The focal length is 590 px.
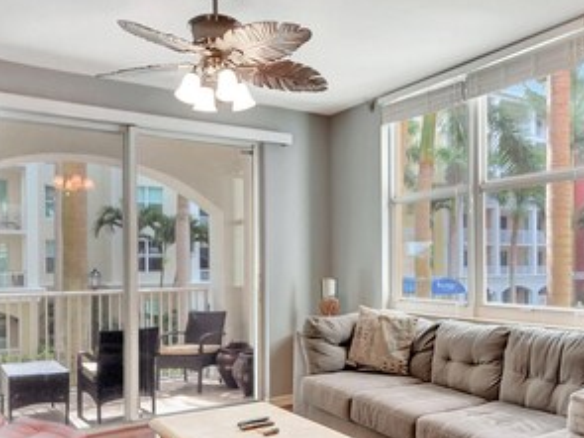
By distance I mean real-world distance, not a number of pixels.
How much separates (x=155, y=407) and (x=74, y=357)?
731mm

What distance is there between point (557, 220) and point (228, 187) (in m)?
2.64

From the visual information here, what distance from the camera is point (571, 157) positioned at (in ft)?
11.5

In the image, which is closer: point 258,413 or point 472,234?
point 258,413

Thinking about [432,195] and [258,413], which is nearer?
[258,413]

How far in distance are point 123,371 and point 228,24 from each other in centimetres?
283

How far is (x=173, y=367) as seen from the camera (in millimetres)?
4720

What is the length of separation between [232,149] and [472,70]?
2.08 metres

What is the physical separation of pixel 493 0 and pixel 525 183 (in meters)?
1.21

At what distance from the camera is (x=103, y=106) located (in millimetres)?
4404

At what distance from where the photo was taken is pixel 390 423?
321 cm

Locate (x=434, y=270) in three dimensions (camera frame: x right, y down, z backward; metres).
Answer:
(1.11, 0.40, -4.51)

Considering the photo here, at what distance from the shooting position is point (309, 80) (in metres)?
2.94

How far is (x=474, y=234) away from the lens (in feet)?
13.5

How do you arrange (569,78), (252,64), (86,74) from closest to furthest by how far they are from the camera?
(252,64) → (569,78) → (86,74)

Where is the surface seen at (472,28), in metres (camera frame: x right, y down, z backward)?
(1.07, -1.12, -3.48)

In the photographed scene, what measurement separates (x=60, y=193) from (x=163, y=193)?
2.47ft

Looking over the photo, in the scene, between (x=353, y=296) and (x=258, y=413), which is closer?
(x=258, y=413)

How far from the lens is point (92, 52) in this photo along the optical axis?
390 cm

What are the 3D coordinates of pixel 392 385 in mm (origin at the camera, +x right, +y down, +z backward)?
(651, 1068, -3725)

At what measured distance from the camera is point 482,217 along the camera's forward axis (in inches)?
161

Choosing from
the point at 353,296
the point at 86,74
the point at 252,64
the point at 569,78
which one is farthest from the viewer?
the point at 353,296

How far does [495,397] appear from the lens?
131 inches
